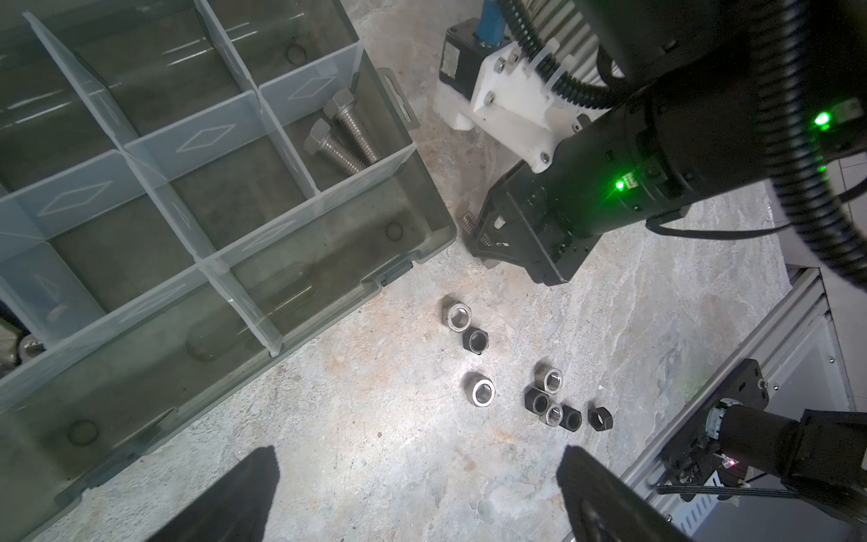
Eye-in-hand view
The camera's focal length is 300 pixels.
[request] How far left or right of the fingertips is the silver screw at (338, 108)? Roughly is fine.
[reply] left by 2 inches
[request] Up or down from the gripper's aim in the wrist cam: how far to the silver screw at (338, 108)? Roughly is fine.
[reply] up by 4 inches
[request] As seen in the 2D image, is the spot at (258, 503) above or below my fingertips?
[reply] below
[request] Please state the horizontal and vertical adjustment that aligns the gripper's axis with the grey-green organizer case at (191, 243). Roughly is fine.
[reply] left by 5 inches, then up by 1 inch
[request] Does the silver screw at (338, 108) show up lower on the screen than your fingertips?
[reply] no
